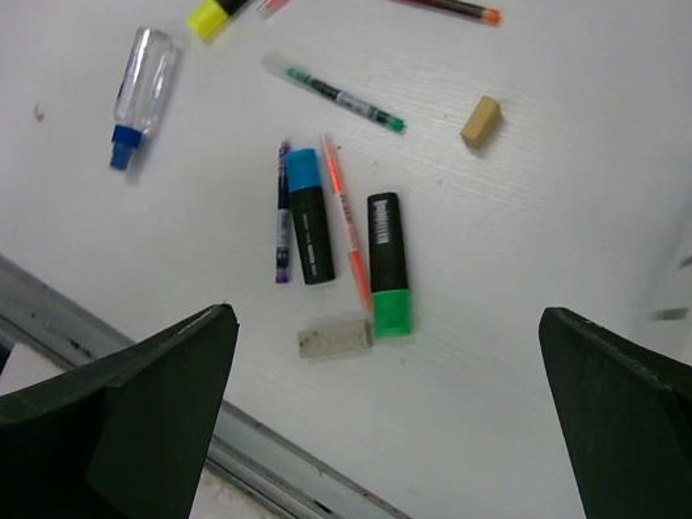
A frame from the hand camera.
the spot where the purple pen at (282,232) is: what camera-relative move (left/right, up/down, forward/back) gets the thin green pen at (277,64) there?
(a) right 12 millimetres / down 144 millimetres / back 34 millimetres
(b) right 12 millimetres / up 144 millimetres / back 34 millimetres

(a)

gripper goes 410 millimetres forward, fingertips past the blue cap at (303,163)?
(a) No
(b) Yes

(b)

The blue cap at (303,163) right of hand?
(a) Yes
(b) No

(b)

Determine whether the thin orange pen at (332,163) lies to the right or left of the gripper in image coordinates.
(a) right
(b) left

(b)

